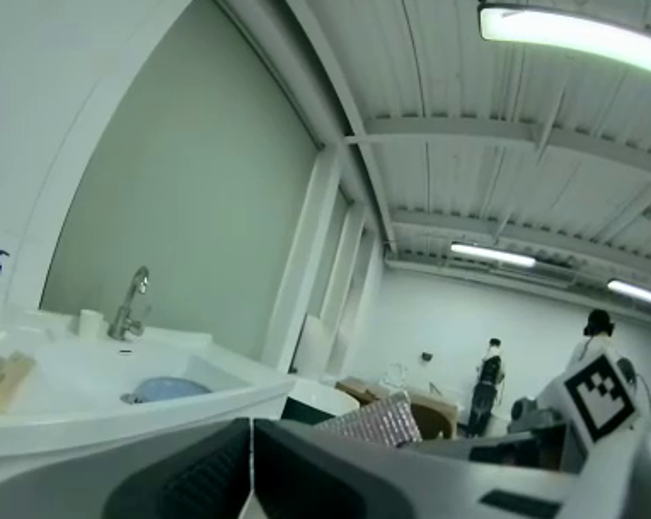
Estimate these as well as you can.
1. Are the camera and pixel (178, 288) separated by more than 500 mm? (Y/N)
Y
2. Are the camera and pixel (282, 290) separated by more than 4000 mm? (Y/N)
N
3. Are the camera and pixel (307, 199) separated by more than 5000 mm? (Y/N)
N
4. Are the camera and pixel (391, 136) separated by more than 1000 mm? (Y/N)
Y
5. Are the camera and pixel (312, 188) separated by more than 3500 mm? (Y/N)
N
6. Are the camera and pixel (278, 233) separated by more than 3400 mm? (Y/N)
N
